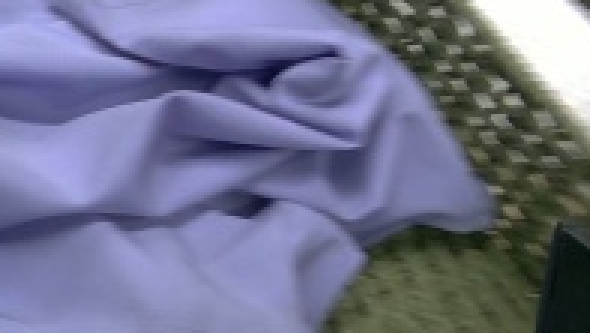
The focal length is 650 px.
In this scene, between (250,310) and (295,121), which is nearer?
(250,310)

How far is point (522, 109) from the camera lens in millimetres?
221

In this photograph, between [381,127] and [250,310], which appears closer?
[250,310]

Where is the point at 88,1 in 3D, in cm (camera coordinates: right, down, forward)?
(-7.3, -5.8, 22.4)

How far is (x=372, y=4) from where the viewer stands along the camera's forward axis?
0.882 feet

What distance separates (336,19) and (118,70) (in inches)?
3.38

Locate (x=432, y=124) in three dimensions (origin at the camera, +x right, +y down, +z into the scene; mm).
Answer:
(44, -13, 225)

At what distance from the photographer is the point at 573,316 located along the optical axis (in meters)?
0.094

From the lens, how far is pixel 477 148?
24.4cm

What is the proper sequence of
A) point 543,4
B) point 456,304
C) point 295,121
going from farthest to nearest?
1. point 543,4
2. point 456,304
3. point 295,121

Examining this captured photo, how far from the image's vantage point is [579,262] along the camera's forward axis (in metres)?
0.092

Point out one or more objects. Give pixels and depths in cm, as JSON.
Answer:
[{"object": "lilac cloth", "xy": [145, 223], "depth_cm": 18.4}]

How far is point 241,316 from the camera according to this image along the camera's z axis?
17.1 cm

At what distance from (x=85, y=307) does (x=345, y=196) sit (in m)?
0.089

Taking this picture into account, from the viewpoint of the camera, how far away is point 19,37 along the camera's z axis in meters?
0.203

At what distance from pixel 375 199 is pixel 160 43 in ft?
0.279

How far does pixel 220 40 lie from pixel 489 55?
0.287 feet

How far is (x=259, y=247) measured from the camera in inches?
7.47
